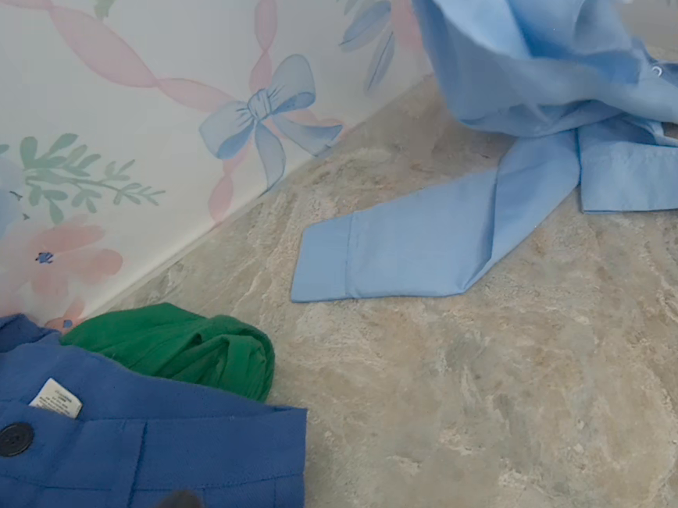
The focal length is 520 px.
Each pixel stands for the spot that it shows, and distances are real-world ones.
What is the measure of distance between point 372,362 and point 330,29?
373 mm

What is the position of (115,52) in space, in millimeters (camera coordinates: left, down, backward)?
(188, -168, -508)

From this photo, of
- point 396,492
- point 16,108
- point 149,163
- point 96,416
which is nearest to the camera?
point 396,492

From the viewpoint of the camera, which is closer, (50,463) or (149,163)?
(50,463)

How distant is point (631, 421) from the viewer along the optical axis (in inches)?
13.76

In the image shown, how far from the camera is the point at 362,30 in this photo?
641 millimetres

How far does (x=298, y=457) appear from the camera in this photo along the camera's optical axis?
38.7 cm

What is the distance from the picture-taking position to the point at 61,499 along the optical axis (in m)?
0.380

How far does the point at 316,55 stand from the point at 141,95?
192 mm

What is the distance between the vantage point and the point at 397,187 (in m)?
0.574

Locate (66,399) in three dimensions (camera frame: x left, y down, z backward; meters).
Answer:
(0.175, 0.089, -0.416)

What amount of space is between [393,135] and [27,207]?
35.7 centimetres

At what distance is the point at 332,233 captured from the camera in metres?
0.556

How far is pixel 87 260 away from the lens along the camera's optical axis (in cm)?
57.5

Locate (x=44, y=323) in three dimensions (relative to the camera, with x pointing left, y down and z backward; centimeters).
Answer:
(26.4, 5.7, -57.8)

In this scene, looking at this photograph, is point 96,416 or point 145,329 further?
point 145,329

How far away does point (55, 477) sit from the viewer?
391 mm

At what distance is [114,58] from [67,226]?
15.0 cm

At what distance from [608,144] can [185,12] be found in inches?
17.17

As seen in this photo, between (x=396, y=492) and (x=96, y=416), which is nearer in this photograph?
(x=396, y=492)

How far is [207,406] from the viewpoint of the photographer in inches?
15.14

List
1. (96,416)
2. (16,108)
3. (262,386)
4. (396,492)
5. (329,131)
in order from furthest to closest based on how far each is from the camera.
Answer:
(329,131) > (16,108) > (262,386) > (96,416) > (396,492)

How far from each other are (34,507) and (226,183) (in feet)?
1.084
